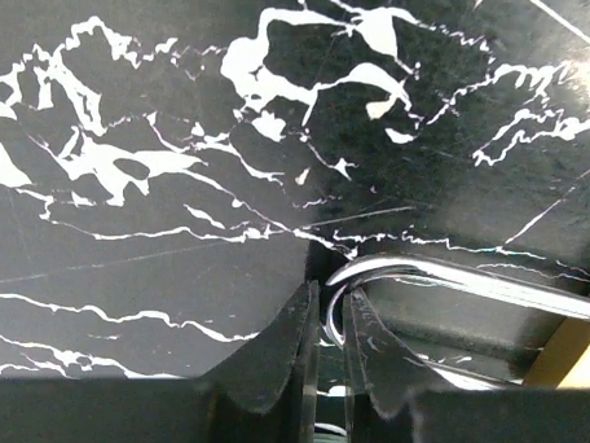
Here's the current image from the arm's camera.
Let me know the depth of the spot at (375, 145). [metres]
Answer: 0.119 m
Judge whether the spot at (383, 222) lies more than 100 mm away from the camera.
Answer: yes
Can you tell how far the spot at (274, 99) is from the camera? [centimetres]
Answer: 11.8 cm
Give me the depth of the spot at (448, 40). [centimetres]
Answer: 10.1 cm
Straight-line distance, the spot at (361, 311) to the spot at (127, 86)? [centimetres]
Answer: 7.8 cm
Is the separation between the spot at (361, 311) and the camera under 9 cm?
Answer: no
